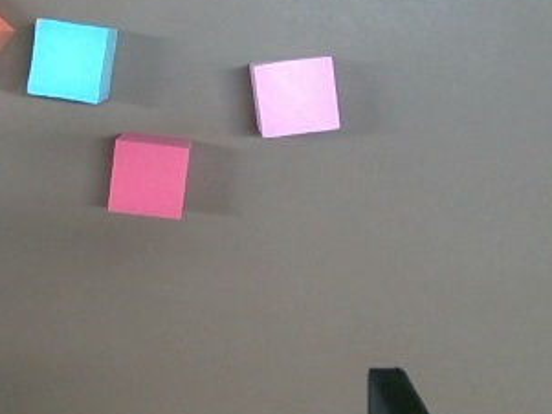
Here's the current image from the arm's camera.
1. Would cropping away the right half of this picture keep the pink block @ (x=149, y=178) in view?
yes
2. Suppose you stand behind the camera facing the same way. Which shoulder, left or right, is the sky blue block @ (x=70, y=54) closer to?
left
